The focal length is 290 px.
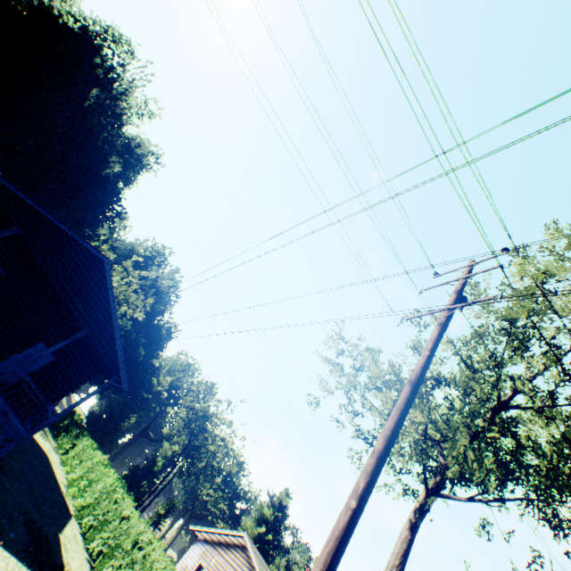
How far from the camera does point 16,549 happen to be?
7.53 metres

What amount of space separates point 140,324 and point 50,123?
39.7 metres

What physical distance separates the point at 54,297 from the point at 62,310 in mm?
931

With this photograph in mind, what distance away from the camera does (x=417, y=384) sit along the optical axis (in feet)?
16.5

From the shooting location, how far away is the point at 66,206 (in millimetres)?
48125

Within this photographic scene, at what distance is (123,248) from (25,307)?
6758cm

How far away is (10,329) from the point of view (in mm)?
14719

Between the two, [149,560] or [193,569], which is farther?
[193,569]

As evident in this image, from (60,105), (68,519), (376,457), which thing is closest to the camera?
(376,457)

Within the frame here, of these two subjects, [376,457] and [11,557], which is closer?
[376,457]

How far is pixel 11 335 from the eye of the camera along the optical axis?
14.7m

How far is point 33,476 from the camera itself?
1351cm

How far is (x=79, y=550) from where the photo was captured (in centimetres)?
1255

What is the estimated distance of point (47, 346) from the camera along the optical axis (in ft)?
51.0

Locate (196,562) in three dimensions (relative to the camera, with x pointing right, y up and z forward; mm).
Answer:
(-7186, -22423, 23109)

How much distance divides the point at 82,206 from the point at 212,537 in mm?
50446

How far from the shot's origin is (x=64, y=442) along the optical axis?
93.5 ft

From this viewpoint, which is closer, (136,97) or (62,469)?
(62,469)

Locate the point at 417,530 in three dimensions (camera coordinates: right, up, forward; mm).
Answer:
(4987, -9282, 10820)

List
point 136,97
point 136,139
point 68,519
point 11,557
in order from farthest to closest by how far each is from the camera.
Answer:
point 136,97 → point 136,139 → point 68,519 → point 11,557

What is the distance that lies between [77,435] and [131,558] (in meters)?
19.7

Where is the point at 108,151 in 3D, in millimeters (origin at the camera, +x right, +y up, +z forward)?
(-25743, 19518, 41500)

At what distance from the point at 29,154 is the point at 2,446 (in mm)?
41535
